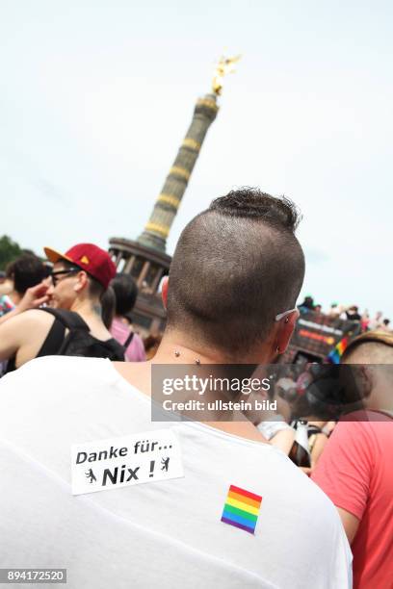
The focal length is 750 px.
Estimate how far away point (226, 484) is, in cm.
136.3
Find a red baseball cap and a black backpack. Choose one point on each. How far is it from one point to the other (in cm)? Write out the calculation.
Red baseball cap: pixel (87, 261), depth ~ 270.5 cm
Black backpack: pixel (76, 339), depth ~ 243.3 cm
Difference in the image plane ~ 26.4 cm
Depth difference = 270.5 - 243.3 = 27.2 cm
Straight-line distance = sqrt(difference in the image plane**2 + depth difference**2) = sqrt(26.4**2 + 27.2**2) = 37.9 cm
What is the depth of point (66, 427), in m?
1.36
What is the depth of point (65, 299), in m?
2.72
